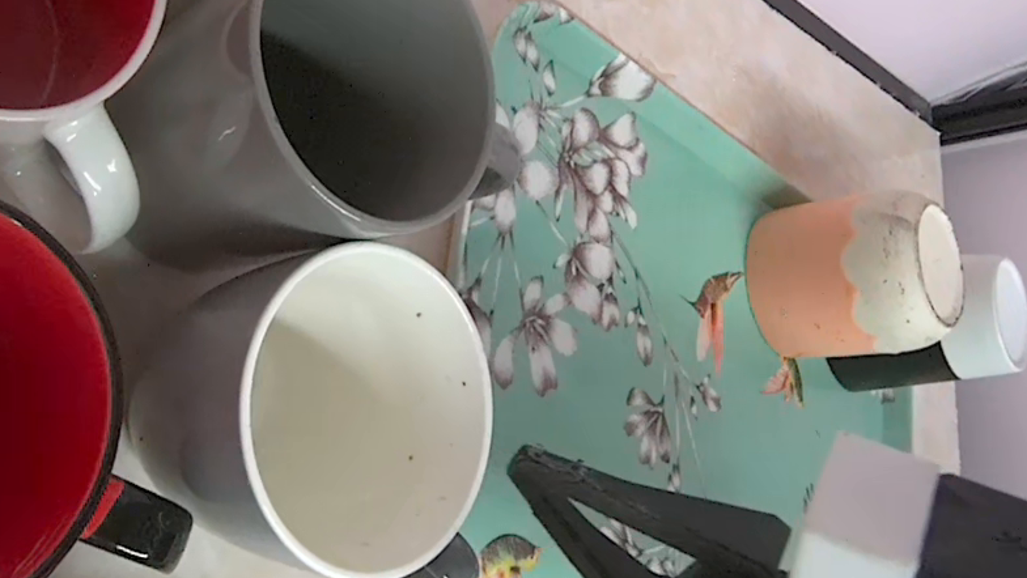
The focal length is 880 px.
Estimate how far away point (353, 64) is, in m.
0.27
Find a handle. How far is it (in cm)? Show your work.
Pixel: (85, 136)
Endpoints: (78, 115), (117, 241)
Size in pixels = sqrt((117 - 78)**2 + (241 - 115)**2) = 132 px
True size ~ 3.4 cm
Depth = focal length * true size / size in pixels = 880 * 3.4 / 132 = 22.7 cm
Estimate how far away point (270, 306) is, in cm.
20.9
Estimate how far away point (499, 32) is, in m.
0.40
